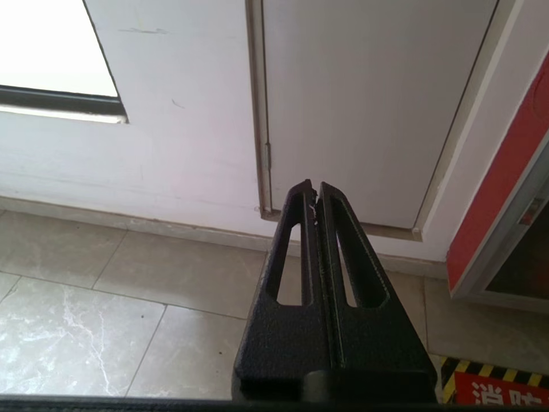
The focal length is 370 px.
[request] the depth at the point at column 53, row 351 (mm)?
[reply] about 1196 millimeters
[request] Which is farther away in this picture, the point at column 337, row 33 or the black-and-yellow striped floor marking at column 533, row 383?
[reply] the black-and-yellow striped floor marking at column 533, row 383
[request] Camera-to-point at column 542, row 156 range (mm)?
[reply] about 730 millimeters
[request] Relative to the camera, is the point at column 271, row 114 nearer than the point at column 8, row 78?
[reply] yep
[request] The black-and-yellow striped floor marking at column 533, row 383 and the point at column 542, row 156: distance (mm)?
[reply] about 760 millimeters
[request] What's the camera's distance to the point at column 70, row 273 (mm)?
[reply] about 1394 millimeters
